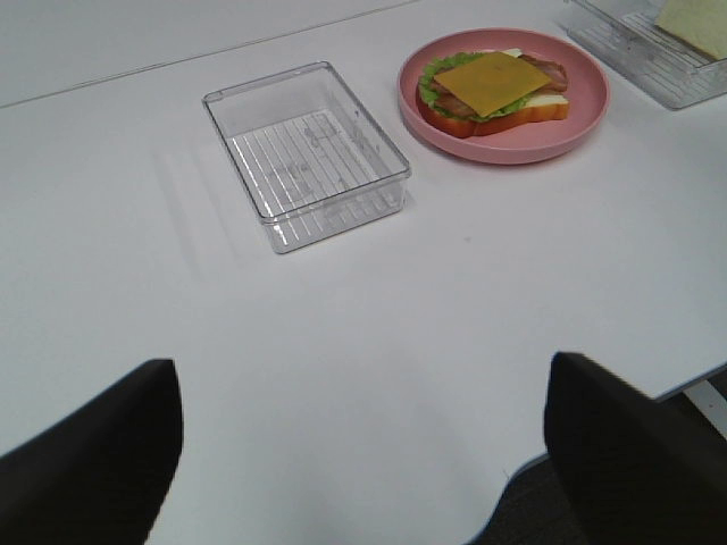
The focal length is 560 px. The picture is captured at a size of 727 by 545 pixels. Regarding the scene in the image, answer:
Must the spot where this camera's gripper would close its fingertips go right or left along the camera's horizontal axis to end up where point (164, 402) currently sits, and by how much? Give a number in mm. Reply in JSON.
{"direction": "left", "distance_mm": 38}

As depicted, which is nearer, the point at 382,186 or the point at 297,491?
the point at 297,491

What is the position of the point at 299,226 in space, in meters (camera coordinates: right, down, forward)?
(-0.051, -0.017, 0.458)

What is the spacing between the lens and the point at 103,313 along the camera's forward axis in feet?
1.44

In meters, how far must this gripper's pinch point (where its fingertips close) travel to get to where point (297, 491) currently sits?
0.26

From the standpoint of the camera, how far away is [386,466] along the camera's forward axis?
0.35 meters

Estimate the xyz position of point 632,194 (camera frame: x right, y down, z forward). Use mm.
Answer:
(240, -47, 502)

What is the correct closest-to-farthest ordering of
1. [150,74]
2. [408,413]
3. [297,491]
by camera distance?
[297,491]
[408,413]
[150,74]

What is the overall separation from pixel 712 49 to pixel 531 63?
0.21 meters

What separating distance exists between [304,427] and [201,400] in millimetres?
76

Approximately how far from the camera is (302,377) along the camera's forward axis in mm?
396

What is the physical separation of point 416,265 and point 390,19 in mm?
402

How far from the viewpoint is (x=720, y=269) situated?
0.45 meters

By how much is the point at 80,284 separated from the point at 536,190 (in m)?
0.40

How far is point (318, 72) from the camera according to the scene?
1.865ft

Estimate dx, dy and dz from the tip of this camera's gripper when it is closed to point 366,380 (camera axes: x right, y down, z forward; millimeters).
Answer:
(3, 62, 272)

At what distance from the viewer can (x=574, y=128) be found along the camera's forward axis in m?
0.55

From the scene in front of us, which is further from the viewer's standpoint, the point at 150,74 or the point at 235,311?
the point at 150,74

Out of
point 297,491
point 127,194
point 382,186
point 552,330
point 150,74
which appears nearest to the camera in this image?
point 297,491

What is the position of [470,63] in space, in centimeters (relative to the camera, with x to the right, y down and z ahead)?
(11.5, -19.4, 59.0)

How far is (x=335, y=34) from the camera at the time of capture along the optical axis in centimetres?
70.2

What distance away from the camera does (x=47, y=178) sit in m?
0.55

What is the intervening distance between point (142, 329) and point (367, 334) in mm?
171

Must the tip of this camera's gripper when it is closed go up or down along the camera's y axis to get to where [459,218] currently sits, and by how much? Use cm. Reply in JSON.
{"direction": "up", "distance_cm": 5.7}

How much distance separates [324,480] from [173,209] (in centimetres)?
28.4

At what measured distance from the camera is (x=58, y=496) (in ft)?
0.24
